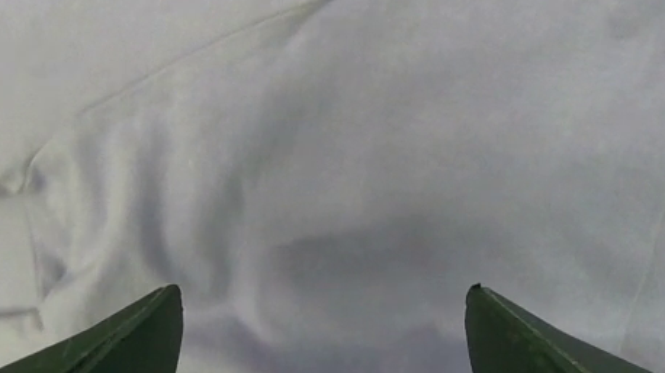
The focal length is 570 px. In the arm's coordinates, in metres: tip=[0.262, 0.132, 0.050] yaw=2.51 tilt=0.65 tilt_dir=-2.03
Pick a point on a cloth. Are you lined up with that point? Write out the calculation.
Cloth: pixel (324, 105)
Going straight down, the gripper lands at: (340, 259)
Offset right in the picture ≈ -0.004 m
Offset up in the picture ≈ 0.050 m
Picture right, in the arm's axes = (cos(yaw), sin(yaw)) = (cos(2.51), sin(2.51)) = (-0.807, 0.590)
Picture up, in the arm's axes = (-sin(yaw), cos(yaw)) = (-0.590, -0.807)
Move = offset right × picture right + offset up × picture up = -0.004 × (-0.807, 0.590) + 0.050 × (-0.590, -0.807) = (-0.026, -0.043) m
New position = tip + move = (0.262, 0.132) + (-0.026, -0.043) = (0.236, 0.089) m
Distance to move = √((-0.026)² + (-0.043)²) = 0.050 m
Lined up (within 0.02 m)? 0.050 ≥ 0.02, so no
